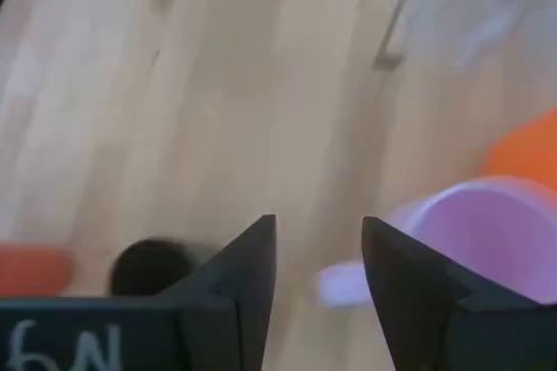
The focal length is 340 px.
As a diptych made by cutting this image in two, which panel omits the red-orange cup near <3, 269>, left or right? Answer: right
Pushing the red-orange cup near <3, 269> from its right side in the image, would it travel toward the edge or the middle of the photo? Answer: the edge
